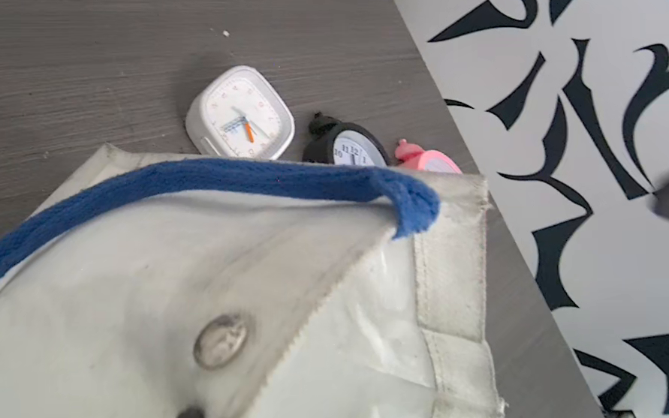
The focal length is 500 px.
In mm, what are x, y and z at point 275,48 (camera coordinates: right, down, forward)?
(-73, -184, 605)

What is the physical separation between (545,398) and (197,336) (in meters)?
0.696

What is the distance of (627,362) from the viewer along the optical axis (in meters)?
0.847

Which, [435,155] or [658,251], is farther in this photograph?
[658,251]

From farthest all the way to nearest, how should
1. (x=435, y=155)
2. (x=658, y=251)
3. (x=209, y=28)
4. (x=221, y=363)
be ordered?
(x=658, y=251)
(x=435, y=155)
(x=209, y=28)
(x=221, y=363)

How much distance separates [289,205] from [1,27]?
355 millimetres

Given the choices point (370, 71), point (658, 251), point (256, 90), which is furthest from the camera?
point (658, 251)

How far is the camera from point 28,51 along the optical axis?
1.211ft

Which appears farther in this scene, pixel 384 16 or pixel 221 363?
pixel 384 16

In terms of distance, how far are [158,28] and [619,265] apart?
2.261 feet

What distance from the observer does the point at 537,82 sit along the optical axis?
82.7 cm

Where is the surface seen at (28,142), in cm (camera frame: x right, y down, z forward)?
(-23.6, -4.7, 34.5)

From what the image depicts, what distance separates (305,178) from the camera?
0.160 metres

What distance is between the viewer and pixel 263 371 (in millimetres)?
97

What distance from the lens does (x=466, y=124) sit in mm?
903

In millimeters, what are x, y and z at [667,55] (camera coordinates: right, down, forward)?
(392, -183, 737)

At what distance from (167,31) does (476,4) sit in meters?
0.539

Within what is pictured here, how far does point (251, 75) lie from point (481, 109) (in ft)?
1.643

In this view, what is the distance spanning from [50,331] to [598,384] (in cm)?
88.0

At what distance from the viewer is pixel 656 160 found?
77.0cm

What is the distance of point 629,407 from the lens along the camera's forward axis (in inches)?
33.87

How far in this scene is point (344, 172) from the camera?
0.158 metres

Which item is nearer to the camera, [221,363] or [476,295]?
[221,363]
